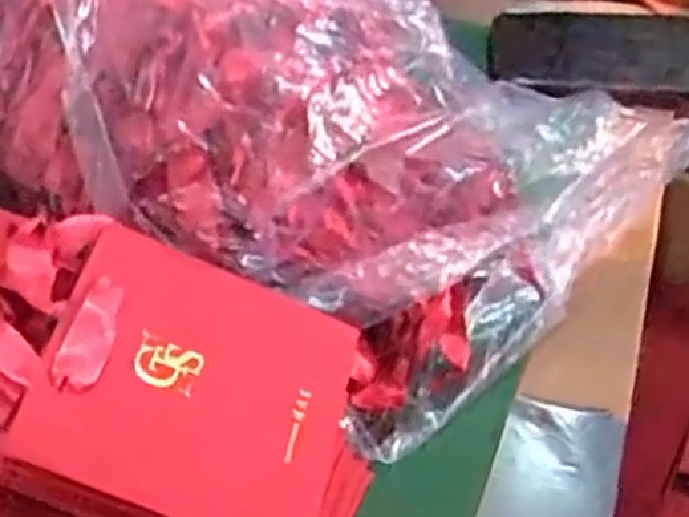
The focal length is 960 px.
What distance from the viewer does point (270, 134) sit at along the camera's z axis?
1.606ft

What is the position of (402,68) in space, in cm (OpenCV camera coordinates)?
(3.1, -9.9, 53.2)

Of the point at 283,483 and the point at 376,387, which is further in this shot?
the point at 376,387

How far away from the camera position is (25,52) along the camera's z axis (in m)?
0.577

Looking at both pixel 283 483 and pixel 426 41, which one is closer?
pixel 283 483

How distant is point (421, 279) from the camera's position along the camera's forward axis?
506mm

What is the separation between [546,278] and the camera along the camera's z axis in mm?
600

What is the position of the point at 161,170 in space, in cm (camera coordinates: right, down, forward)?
(-9.5, -4.4, 50.8)

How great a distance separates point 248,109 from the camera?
51.8 cm

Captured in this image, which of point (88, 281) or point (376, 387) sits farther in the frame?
point (376, 387)

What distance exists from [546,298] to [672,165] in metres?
0.104

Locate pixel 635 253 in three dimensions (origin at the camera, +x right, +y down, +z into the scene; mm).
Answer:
(178, -2, 601)

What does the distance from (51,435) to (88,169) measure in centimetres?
17.6

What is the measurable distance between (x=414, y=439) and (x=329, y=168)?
162 mm

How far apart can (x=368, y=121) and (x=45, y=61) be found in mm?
198

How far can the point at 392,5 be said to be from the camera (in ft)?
1.786

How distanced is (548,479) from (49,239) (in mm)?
299

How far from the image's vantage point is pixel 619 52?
77.5 cm

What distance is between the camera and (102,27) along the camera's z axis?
0.552 m

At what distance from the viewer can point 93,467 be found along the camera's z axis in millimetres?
393

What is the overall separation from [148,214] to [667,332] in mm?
493
